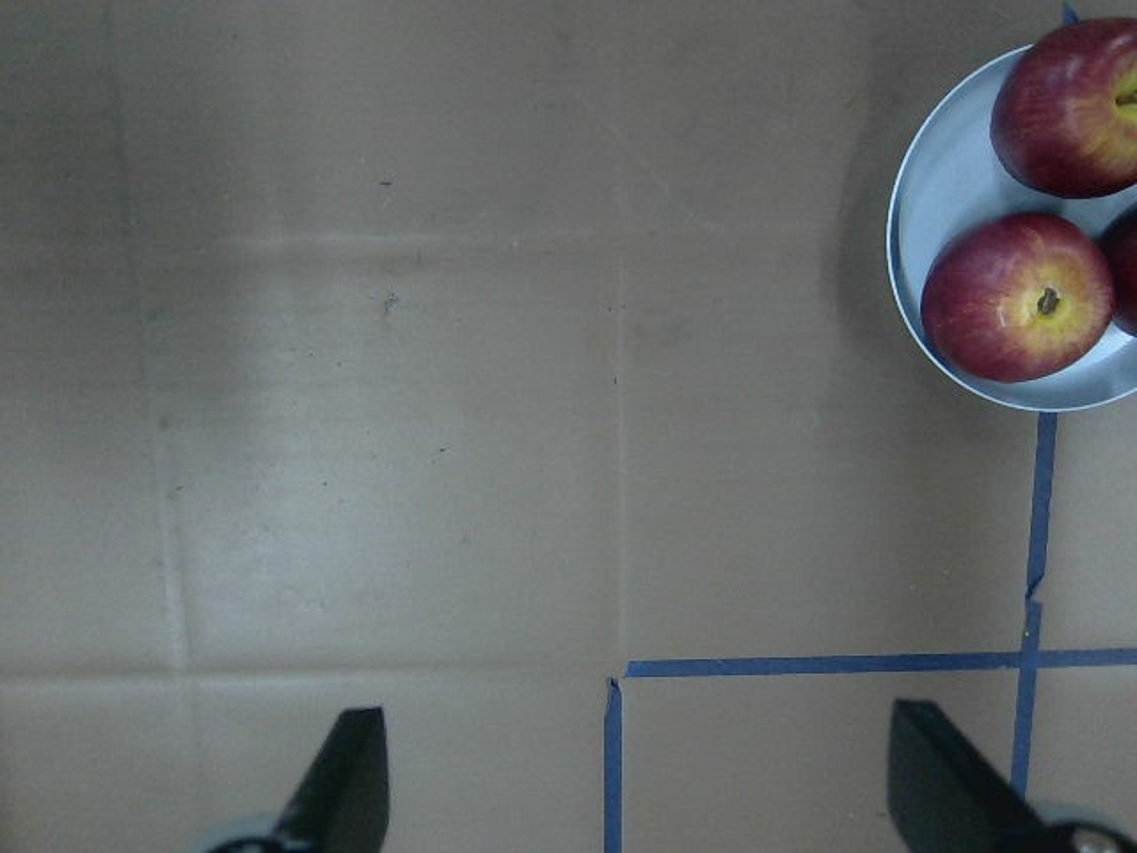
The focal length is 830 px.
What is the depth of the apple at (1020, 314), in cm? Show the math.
Actual size ≈ 7.4 cm
Endpoints: (992, 221), (1040, 376)
Size in pixels = √((1040 − 992)² + (376 − 221)²) = 162 px
Depth = focal length × actual size ÷ size in pixels = 830 × 7.4 ÷ 162 = 37.9 cm
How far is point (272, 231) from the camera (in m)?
0.426
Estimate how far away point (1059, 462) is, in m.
0.450
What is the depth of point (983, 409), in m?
0.445
